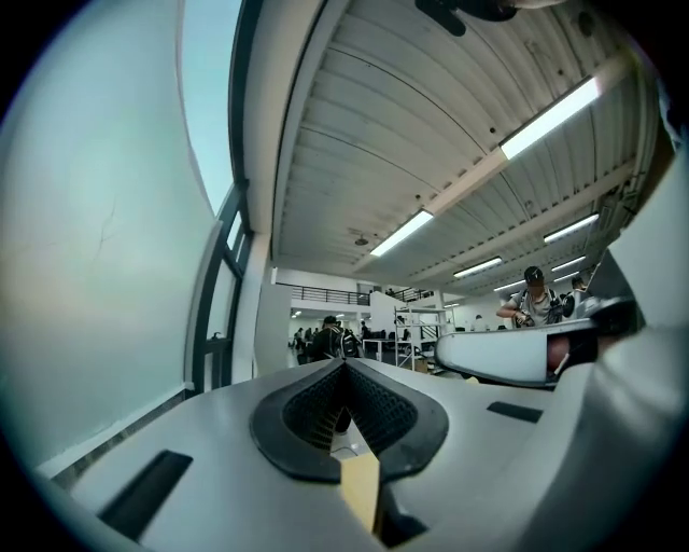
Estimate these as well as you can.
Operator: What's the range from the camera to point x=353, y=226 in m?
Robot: 2.51
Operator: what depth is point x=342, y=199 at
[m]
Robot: 1.97
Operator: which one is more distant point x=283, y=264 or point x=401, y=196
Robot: point x=283, y=264
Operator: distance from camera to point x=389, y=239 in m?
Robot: 2.17
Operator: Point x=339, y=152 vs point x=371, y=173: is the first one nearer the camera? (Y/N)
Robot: Y.
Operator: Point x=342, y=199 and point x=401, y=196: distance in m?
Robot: 0.74
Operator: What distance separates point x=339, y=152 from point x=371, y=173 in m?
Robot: 0.42
